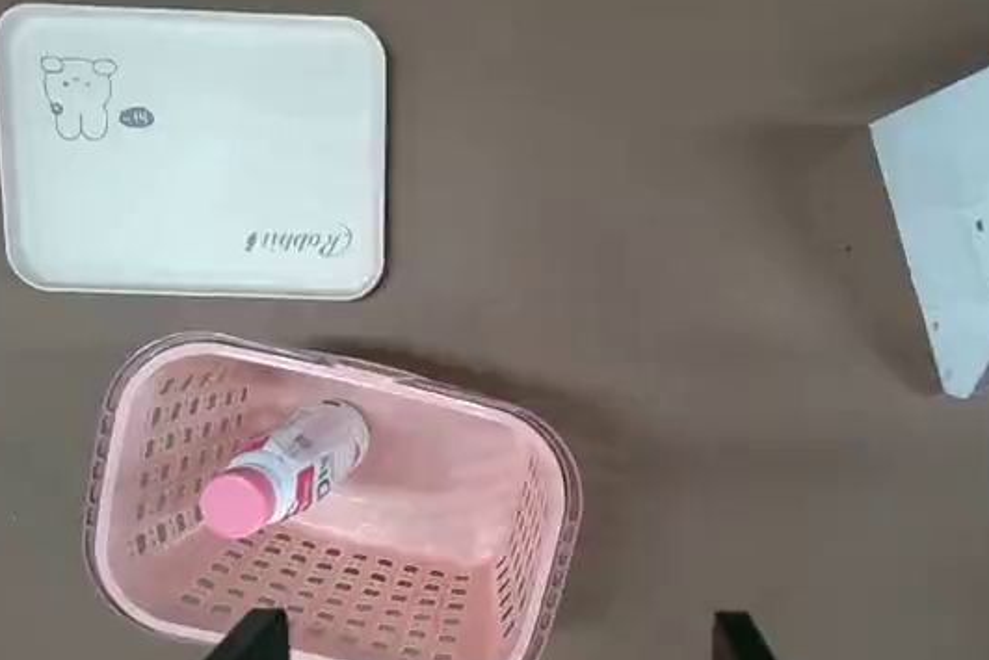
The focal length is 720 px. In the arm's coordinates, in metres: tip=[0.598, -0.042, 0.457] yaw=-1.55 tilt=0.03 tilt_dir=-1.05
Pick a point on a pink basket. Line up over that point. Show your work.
Pink basket: pixel (339, 618)
Spot straight below the gripper: (527, 416)
Gap right in the picture ~ -0.136 m
Gap up in the picture ~ -0.152 m
Picture right, in the arm's axes = (cos(yaw), sin(yaw)) = (cos(-1.55), sin(-1.55)) = (0.021, -1.000)
Picture up, in the arm's axes = (-sin(yaw), cos(yaw)) = (1.000, 0.021)
Move = gap right * picture right + gap up * picture up = -0.136 * (0.021, -1.000) + (-0.152) * (1.000, 0.021) = (-0.155, 0.133) m
Target = tip + move = (0.598, -0.042) + (-0.155, 0.133) = (0.443, 0.091) m
Distance to move = sqrt((-0.155)**2 + 0.133**2) = 0.204 m
Lined up before moving (within 0.02 m)? 0.204 >= 0.02, so no
